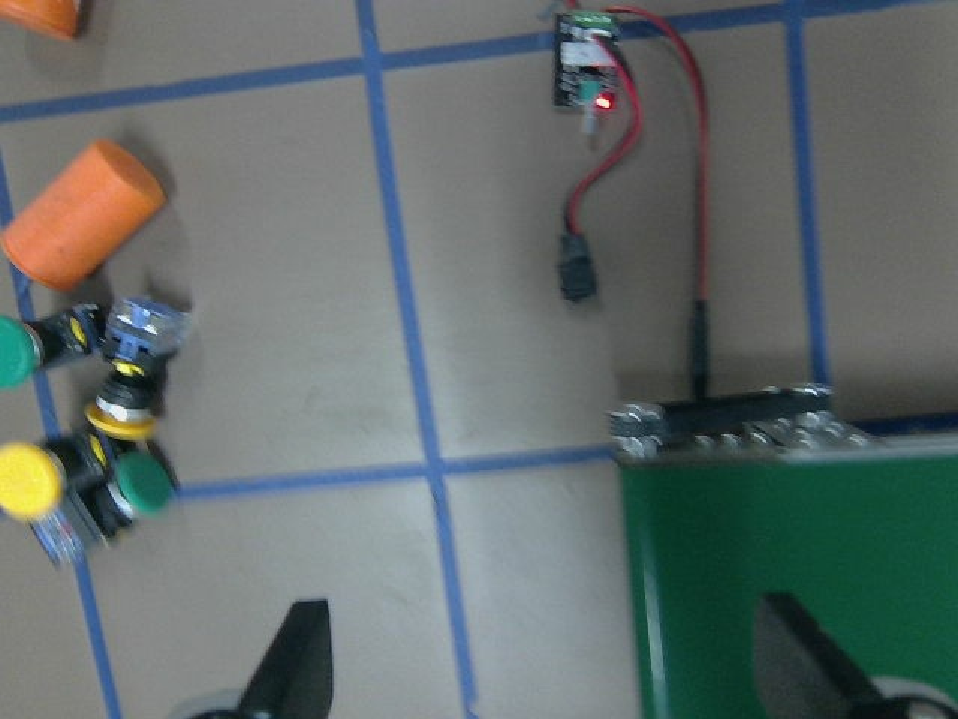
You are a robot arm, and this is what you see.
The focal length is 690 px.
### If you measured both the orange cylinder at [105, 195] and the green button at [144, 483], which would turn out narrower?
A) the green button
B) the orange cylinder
A

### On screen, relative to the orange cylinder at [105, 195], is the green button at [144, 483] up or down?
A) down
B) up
A

